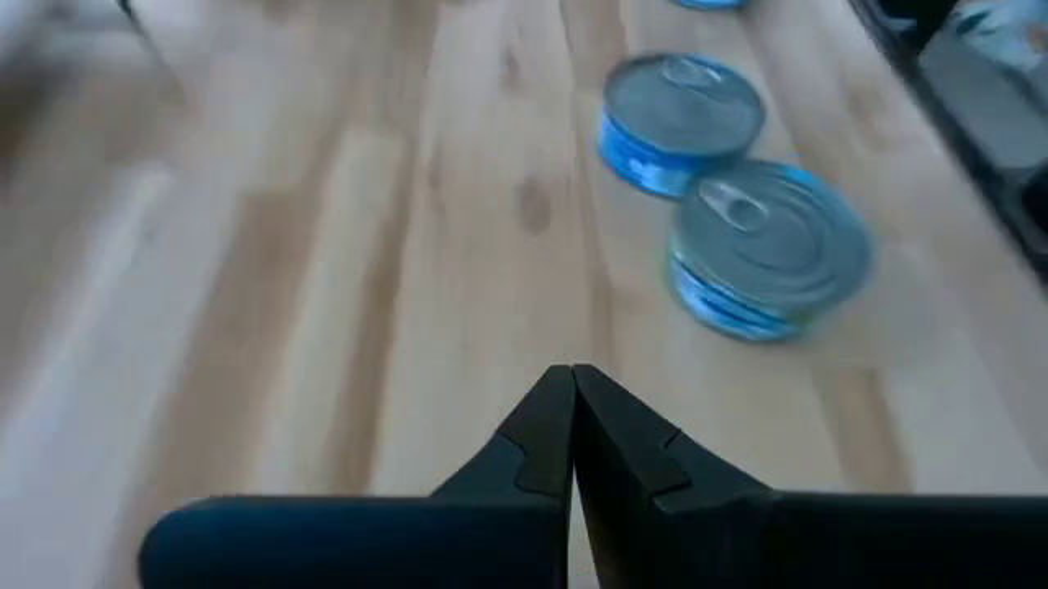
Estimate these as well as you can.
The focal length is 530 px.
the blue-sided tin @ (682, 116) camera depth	27 cm
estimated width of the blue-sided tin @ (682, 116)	8 cm
